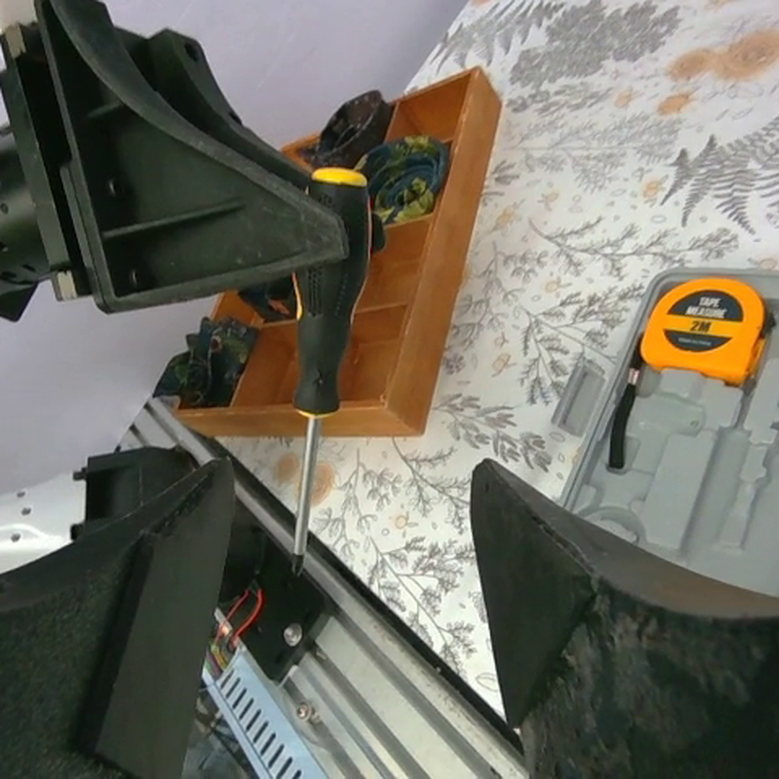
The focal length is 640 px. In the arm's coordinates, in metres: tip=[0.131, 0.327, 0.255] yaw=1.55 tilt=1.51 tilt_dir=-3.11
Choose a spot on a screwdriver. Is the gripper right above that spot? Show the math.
Screwdriver: pixel (331, 288)
Where the gripper would land: (662, 666)
Gap right in the picture: about -0.014 m
Gap up in the picture: about 0.076 m
Picture right, in the arm's axes = (cos(yaw), sin(yaw)) = (cos(1.55), sin(1.55)) = (0.021, 1.000)
Picture up, in the arm's axes = (-sin(yaw), cos(yaw)) = (-1.000, 0.021)
Move = gap right * picture right + gap up * picture up = -0.014 * (0.021, 1.000) + 0.076 * (-1.000, 0.021) = (-0.076, -0.012) m
New position = tip + move = (0.131, 0.327) + (-0.076, -0.012) = (0.055, 0.315) m
Distance to move = sqrt((-0.076)^2 + (-0.012)^2) = 0.077 m
Lined up (within 0.02 m)? 0.077 >= 0.02, so no
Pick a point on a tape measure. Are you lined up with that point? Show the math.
Tape measure: pixel (710, 323)
Where the gripper would land: (662, 666)
Gap right in the picture: about 0.078 m
Gap up in the picture: about 0.163 m
Picture right, in the arm's axes = (cos(yaw), sin(yaw)) = (cos(1.55), sin(1.55)) = (0.021, 1.000)
Picture up, in the arm's axes = (-sin(yaw), cos(yaw)) = (-1.000, 0.021)
Move = gap right * picture right + gap up * picture up = 0.078 * (0.021, 1.000) + 0.163 * (-1.000, 0.021) = (-0.161, 0.081) m
New position = tip + move = (0.131, 0.327) + (-0.161, 0.081) = (-0.030, 0.408) m
Distance to move = sqrt((-0.161)^2 + 0.081^2) = 0.180 m
Lined up (within 0.02 m)? 0.180 >= 0.02, so no
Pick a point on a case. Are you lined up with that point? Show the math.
Case: pixel (739, 486)
Where the gripper would land: (662, 666)
Gap right in the picture: about 0.060 m
Gap up in the picture: about 0.075 m
Picture right, in the arm's axes = (cos(yaw), sin(yaw)) = (cos(1.55), sin(1.55)) = (0.021, 1.000)
Picture up, in the arm's axes = (-sin(yaw), cos(yaw)) = (-1.000, 0.021)
Move = gap right * picture right + gap up * picture up = 0.060 * (0.021, 1.000) + 0.075 * (-1.000, 0.021) = (-0.074, 0.062) m
New position = tip + move = (0.131, 0.327) + (-0.074, 0.062) = (0.057, 0.389) m
Distance to move = sqrt((-0.074)^2 + 0.062^2) = 0.097 m
Lined up (within 0.02 m)? 0.097 >= 0.02, so no
